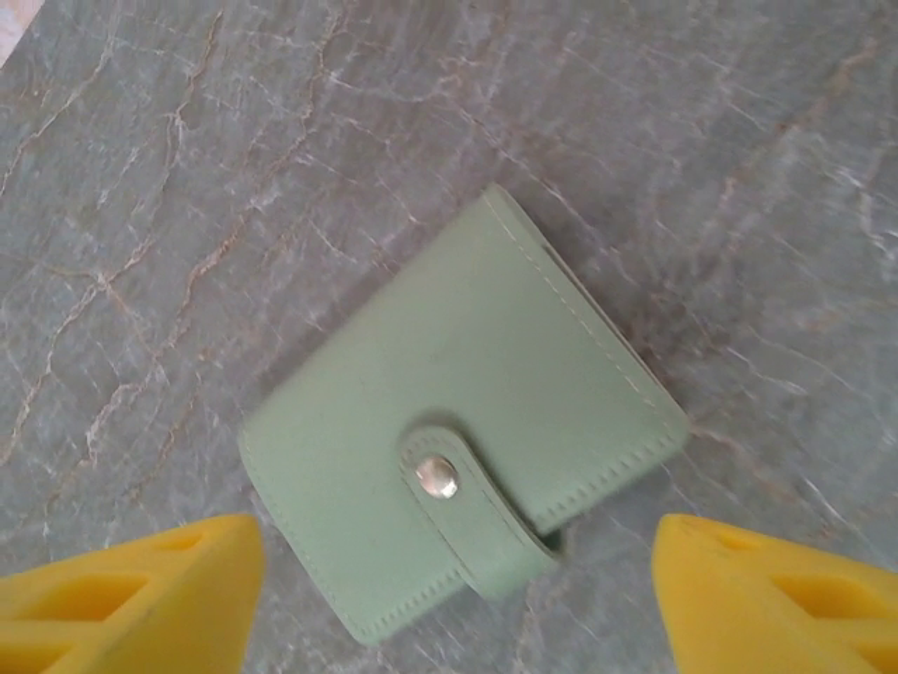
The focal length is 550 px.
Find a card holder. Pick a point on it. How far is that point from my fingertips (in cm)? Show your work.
Where the fingertips would meet: at (456, 538), depth: about 9.3 cm
Card holder: at (479, 406), depth: about 12.9 cm
Ahead = object depth - fingertip depth = 12.9 - 9.3 = 3.6 cm
Right of the fingertips: about 0.5 cm
Down from the fingertips: about -1.8 cm
Straight-line distance = sqrt(ahead^2 + right^2 + down^2) = sqrt(3.6^2 + 0.5^2 + (-1.8)^2) = 4.1 cm
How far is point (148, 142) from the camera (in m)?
0.195
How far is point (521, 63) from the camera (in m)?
0.142
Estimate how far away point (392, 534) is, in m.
0.140
